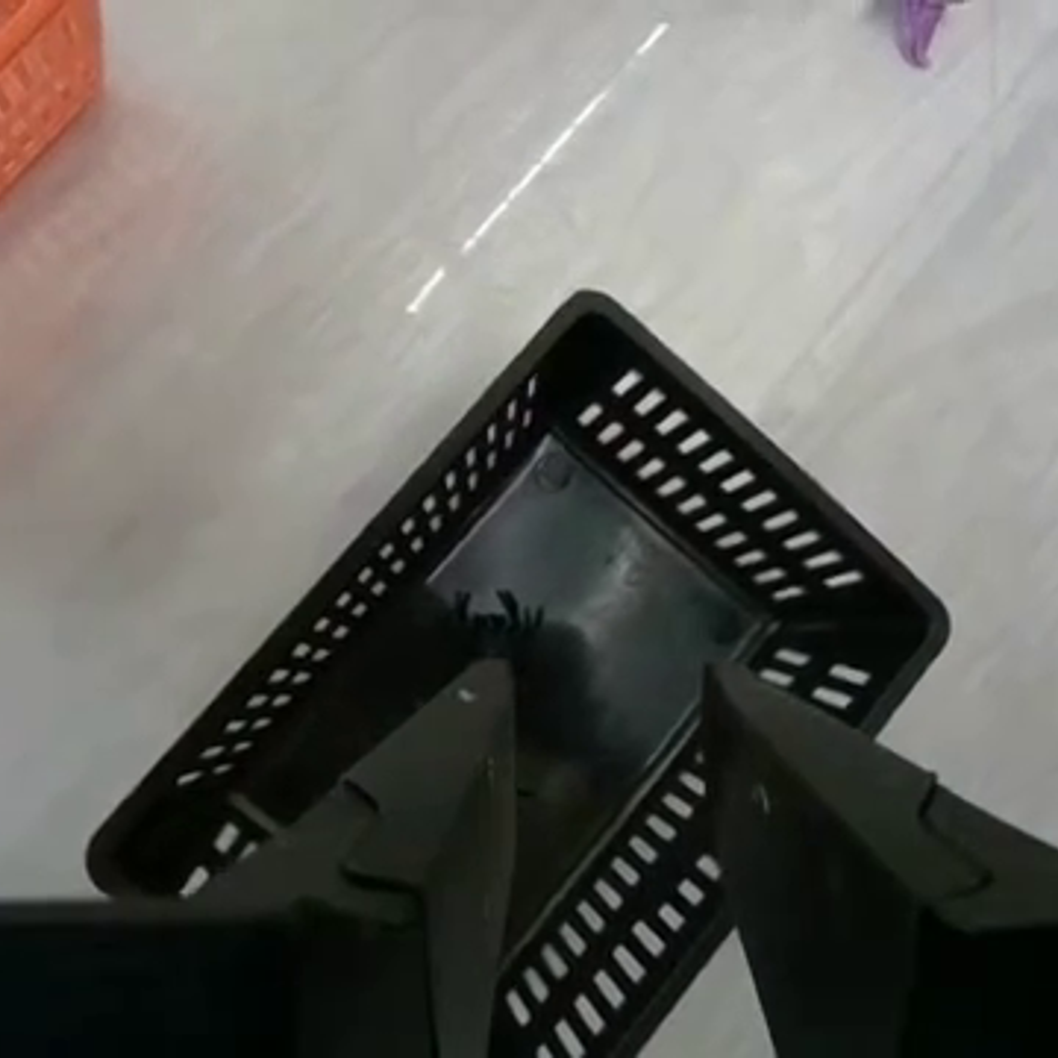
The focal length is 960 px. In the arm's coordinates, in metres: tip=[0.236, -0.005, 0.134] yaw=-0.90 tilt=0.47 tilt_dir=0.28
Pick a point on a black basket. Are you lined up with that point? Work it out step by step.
Black basket: pixel (612, 545)
Where the gripper would land: (463, 657)
Error right in the picture: about 0.039 m
Error up in the picture: about 0.029 m
Picture right, in the arm's axes = (cos(yaw), sin(yaw)) = (cos(-0.90), sin(-0.90)) = (0.622, -0.783)
Picture up, in the arm's axes = (-sin(yaw), cos(yaw)) = (0.783, 0.622)
Move = error right * picture right + error up * picture up = 0.039 * (0.622, -0.783) + 0.029 * (0.783, 0.622) = (0.047, -0.012) m
Target = tip + move = (0.236, -0.005) + (0.047, -0.012) = (0.283, -0.017) m
Length of the move = sqrt(0.047^2 + (-0.012)^2) = 0.049 m
Lined up (within 0.02 m)? 0.049 >= 0.02, so no
